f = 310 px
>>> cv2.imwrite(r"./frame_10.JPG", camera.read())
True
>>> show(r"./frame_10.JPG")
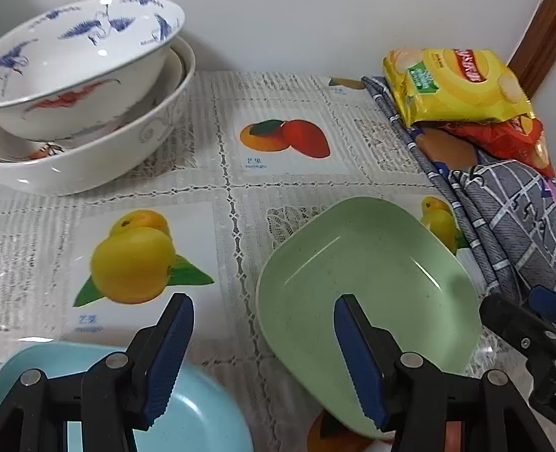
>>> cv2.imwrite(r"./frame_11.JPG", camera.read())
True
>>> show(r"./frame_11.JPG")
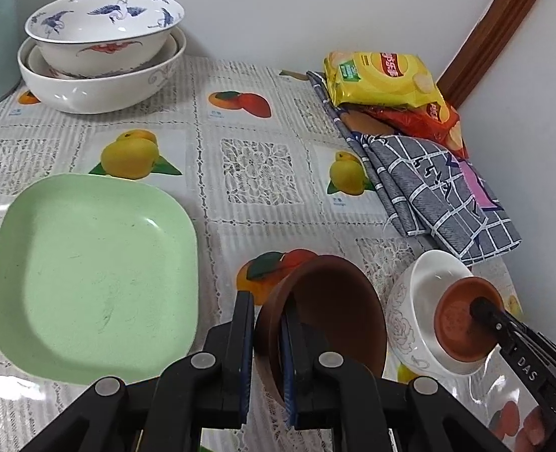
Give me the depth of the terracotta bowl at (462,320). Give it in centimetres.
About 22.7 centimeters

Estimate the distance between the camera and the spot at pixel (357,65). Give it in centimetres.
About 40.7 centimeters

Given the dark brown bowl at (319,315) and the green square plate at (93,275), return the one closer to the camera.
The dark brown bowl

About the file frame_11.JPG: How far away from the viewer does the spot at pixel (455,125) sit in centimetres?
About 44.8 centimeters

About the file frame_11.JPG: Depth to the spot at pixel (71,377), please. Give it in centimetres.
About 13.6 centimeters

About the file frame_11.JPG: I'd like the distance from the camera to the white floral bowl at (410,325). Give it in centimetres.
About 21.6 centimeters

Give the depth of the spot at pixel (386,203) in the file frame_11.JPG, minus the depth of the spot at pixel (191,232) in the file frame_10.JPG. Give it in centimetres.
15.6 centimeters

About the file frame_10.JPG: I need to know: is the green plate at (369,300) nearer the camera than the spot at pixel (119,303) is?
Nope

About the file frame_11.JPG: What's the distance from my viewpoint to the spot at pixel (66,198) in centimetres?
About 19.2 centimeters

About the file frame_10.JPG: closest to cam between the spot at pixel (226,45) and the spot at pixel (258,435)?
The spot at pixel (258,435)

